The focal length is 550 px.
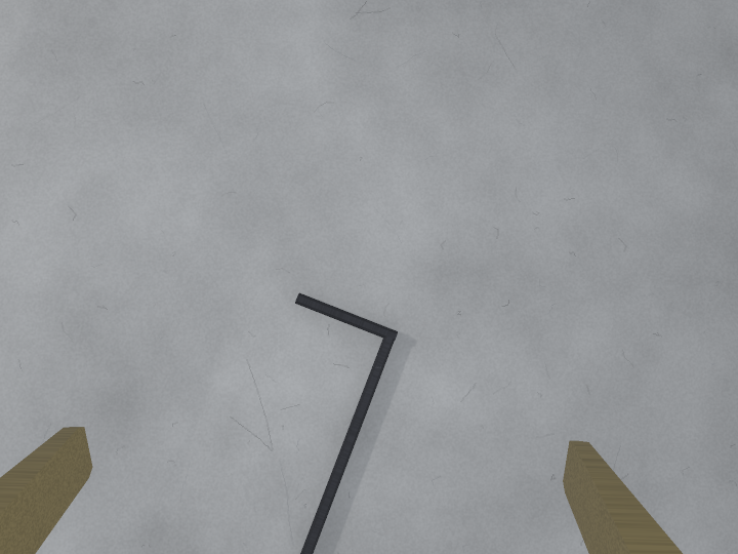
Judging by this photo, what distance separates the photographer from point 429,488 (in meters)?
0.158

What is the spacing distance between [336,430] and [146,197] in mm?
87

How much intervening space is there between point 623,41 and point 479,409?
12.3cm

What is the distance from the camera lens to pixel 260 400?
15.7 cm

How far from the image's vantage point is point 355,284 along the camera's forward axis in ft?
0.531

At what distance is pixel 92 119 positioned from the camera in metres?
0.162

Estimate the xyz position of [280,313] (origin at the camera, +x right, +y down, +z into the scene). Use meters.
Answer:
(-0.026, 0.011, 0.160)

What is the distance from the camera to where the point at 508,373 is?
16.2 cm

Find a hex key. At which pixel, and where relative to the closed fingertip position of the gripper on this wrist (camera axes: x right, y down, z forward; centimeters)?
(359, 411), offset (0.6, 0.5, 5.3)

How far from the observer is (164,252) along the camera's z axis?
160mm

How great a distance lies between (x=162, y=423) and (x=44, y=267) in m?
0.056

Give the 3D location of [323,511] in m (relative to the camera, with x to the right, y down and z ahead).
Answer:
(-0.013, 0.065, 0.153)

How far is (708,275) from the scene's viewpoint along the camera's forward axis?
0.551 feet

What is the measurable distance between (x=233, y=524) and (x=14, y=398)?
0.230 feet

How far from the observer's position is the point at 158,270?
15.9cm
